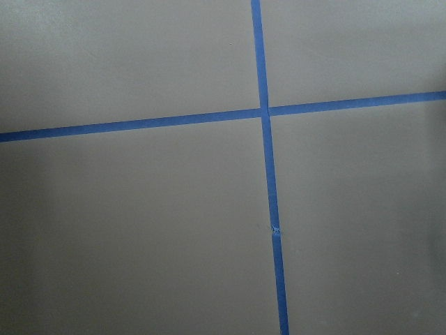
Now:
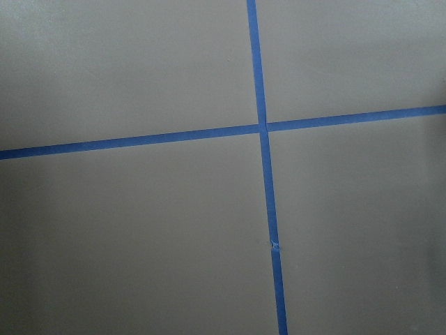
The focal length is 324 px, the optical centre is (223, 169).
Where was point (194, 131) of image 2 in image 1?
[195, 115]
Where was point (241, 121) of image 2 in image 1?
[243, 105]
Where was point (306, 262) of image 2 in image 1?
[307, 247]
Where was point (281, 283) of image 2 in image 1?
[281, 268]
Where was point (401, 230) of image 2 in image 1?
[403, 216]
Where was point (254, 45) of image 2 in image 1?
[256, 29]
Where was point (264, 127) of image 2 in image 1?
[266, 111]
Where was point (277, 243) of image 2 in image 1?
[277, 228]
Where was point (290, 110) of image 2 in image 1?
[292, 94]
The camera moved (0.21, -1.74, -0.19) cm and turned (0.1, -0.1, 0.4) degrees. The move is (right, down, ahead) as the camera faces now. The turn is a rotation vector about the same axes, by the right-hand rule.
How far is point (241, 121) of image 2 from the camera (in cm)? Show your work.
Same point in image 1: (243, 105)
Lens distortion: small
Without the rotation = (243, 105) rotated by (-0.1, 0.1, -0.4) degrees = (243, 105)
Parallax in y = 105 − 121 = -16 px
Pixels from centre = 105 − 169 = -64 px
Depth = (focal length × move down − pixels from centre × move ahead) / parallax = (324 × (-1.74) − (-64) × (-0.19)) / (-16) = (-563.76 − 12.16) / (-16) = -575.92 / (-16) = 36.0 cm
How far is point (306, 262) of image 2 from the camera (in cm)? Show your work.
Same point in image 1: (307, 247)
Lens distortion: small
Without the rotation = (307, 247) rotated by (-0.1, 0.1, -0.4) degrees = (308, 247)
Parallax in y = 247 − 262 = -15 px
Pixels from centre = 247 − 169 = 78 px
Depth = (focal length × move down − pixels from centre × move ahead) / parallax = (324 × (-1.74) − 78 × (-0.19)) / (-15) = (-563.76 − (-14.82)) / (-15) = -548.94 / (-15) = 36.6 cm
